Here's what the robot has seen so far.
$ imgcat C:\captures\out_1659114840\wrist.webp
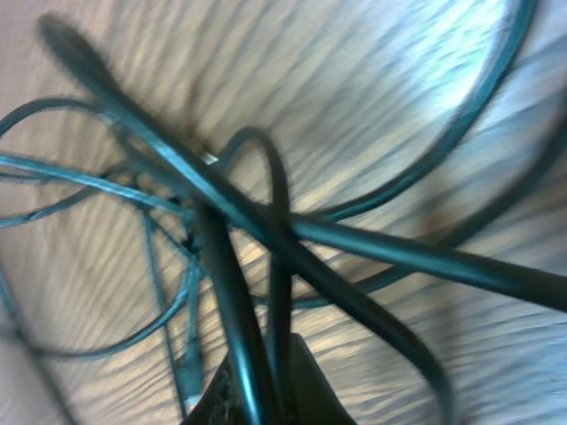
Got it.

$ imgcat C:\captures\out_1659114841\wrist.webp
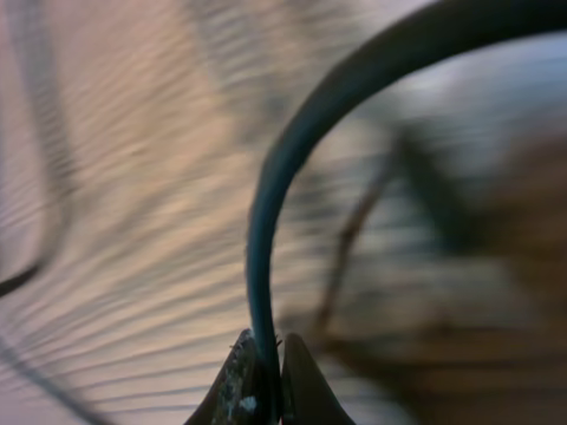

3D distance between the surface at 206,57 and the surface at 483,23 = 7.7 cm
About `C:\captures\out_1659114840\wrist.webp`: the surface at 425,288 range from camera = 11.6 cm
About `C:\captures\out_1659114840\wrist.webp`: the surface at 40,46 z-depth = 19.9 cm
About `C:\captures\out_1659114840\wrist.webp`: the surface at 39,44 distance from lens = 19.9 cm
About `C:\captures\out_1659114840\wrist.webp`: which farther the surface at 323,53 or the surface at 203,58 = the surface at 203,58
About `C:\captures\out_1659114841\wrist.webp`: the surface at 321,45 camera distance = 9.5 cm
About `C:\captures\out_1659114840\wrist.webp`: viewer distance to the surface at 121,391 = 25.9 cm
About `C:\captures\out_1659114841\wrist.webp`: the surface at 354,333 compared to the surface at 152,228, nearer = the surface at 354,333
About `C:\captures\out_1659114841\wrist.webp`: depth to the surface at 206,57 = 11.8 cm
